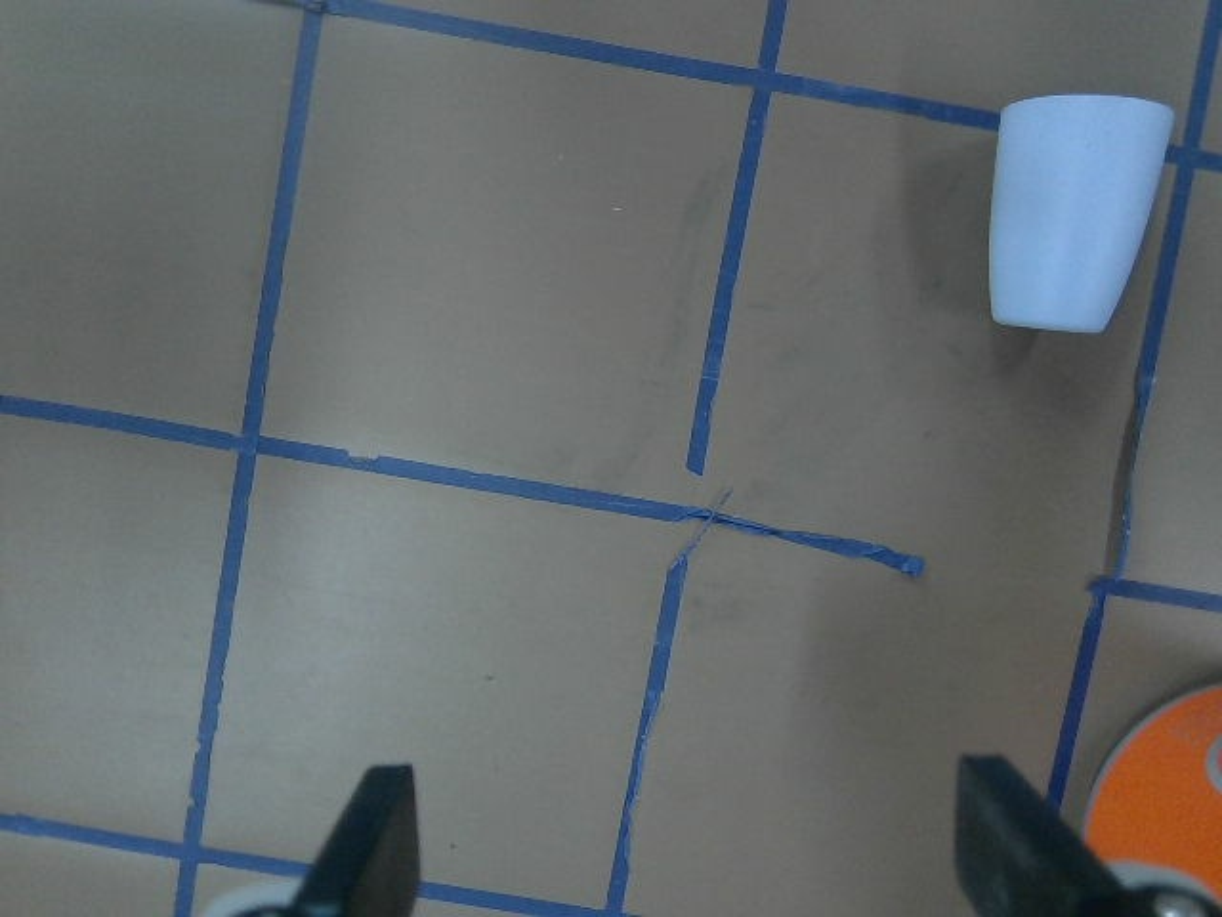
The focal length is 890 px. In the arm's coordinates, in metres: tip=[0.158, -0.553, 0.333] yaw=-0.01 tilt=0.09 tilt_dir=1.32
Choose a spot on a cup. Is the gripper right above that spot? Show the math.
Cup: pixel (1079, 157)
Going straight down, the gripper lands at: (629, 557)
Error right in the image ≈ 0.215 m
Error up in the image ≈ 0.193 m
Image right, in the arm's axes = (cos(yaw), sin(yaw)) = (cos(-0.01), sin(-0.01)) = (1.000, -0.010)
Image up, in the arm's axes = (-sin(yaw), cos(yaw)) = (0.010, 1.000)
Move = error right × image right + error up × image up = 0.215 × (1.000, -0.010) + 0.193 × (0.010, 1.000) = (0.217, 0.191) m
Target = tip + move = (0.158, -0.553) + (0.217, 0.191) = (0.375, -0.362) m
Distance to move = √(0.217² + 0.191²) = 0.289 m
Lined up (within 0.02 m)? 0.289 ≥ 0.02, so no
